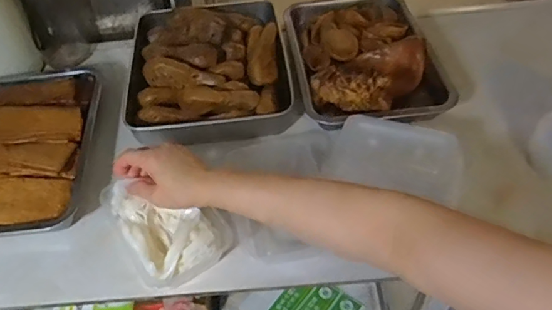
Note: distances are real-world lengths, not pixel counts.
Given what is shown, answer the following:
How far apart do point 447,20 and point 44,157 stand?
667mm

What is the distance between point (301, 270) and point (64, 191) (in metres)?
0.317

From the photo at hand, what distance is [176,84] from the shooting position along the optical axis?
71.8 cm

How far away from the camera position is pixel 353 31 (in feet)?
2.667

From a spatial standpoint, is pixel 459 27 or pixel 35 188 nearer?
pixel 35 188

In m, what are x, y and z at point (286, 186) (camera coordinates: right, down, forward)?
(0.009, 0.030, 0.464)

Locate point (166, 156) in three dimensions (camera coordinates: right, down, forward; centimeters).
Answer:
(-12.5, 0.2, 53.5)

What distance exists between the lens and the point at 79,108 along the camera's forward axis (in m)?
0.676

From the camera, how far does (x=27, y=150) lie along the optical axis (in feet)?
2.005

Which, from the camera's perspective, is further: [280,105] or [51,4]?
[51,4]

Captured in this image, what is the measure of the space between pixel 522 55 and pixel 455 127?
20.2 centimetres

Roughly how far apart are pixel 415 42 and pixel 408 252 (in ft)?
1.479

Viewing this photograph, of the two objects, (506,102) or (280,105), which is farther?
(506,102)

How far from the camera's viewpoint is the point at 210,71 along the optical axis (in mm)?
735

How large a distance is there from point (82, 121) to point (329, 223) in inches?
16.24

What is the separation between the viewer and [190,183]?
0.513 metres

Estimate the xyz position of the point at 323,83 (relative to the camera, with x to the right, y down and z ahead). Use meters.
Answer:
(0.069, -0.106, 0.712)

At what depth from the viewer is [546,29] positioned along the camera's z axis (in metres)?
0.811

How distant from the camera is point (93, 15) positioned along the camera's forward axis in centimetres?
83.7

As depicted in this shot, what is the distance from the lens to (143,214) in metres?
0.568

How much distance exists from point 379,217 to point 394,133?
0.215 m

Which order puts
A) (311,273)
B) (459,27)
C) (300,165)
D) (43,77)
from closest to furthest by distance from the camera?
(311,273), (300,165), (43,77), (459,27)

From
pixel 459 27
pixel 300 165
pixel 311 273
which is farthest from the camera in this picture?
pixel 459 27
